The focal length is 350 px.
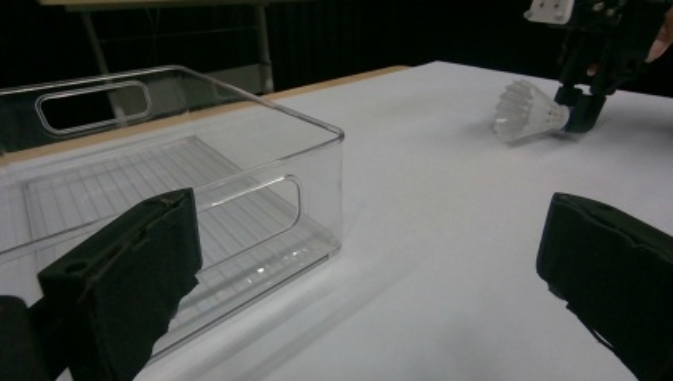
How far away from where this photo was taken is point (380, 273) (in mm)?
202

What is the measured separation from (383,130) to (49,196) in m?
0.317

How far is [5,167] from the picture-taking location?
1.016ft

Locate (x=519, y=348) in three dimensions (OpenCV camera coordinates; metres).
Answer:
(0.086, 0.074, 0.161)

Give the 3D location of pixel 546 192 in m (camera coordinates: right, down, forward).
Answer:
(0.169, 0.002, 0.276)

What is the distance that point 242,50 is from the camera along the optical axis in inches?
73.40

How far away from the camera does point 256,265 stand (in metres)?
0.173

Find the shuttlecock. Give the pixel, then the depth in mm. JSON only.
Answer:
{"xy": [529, 111], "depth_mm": 352}

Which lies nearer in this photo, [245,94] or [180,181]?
[245,94]

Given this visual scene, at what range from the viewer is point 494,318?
6.89 inches

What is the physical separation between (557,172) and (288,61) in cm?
191.2

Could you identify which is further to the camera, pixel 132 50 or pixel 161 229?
pixel 132 50

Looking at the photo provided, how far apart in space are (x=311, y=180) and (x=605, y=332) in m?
0.127

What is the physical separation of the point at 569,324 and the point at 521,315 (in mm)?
22

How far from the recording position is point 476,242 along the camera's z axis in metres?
0.226

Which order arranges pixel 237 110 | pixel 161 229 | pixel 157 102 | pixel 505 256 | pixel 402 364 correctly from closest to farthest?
pixel 161 229 < pixel 402 364 < pixel 505 256 < pixel 237 110 < pixel 157 102

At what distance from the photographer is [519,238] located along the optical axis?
0.749 feet

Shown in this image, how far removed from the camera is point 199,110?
338 millimetres
